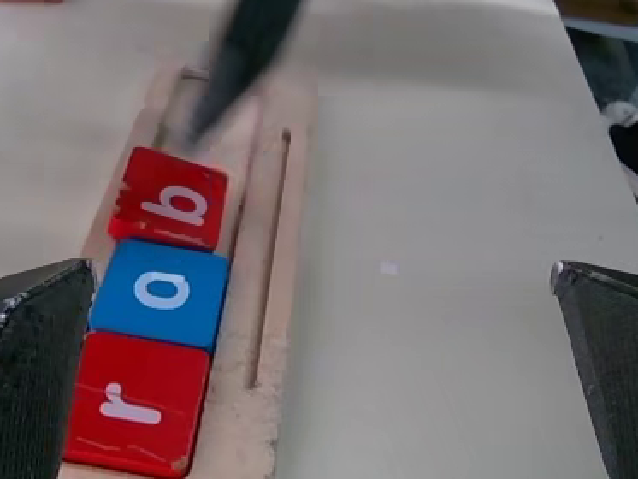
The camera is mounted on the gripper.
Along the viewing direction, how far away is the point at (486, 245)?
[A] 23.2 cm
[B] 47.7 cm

[A]

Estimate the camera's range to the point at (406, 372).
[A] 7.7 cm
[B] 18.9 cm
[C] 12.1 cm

[B]

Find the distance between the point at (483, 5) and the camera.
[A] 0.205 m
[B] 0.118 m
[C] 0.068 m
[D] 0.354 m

[D]

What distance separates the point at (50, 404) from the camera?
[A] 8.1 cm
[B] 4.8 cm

[A]

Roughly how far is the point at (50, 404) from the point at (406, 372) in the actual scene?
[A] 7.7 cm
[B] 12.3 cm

[B]

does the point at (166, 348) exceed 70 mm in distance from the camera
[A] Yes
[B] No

[A]

